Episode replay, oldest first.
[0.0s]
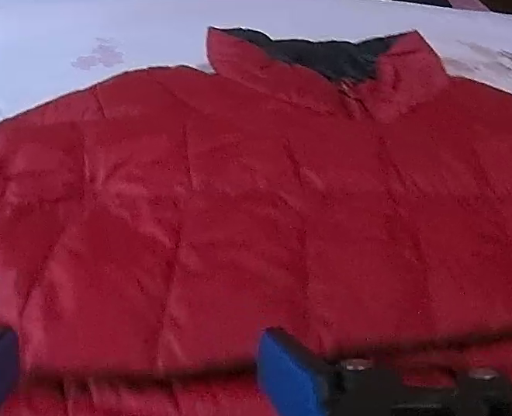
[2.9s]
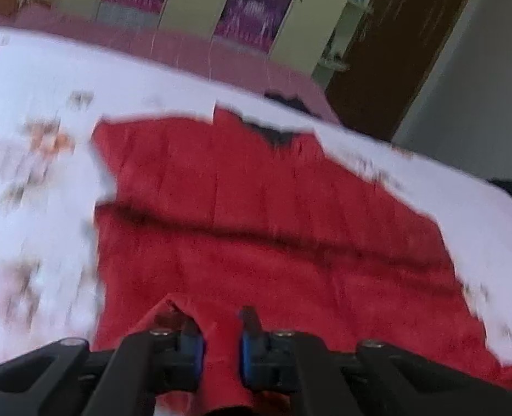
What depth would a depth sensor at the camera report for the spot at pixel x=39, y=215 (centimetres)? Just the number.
30.0
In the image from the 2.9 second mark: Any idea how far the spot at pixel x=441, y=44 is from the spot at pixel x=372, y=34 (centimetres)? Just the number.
68.7
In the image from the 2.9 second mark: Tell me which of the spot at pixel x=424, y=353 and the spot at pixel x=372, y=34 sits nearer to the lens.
spot at pixel x=424, y=353
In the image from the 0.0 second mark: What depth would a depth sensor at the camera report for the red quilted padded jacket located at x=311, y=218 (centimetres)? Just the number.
24.3
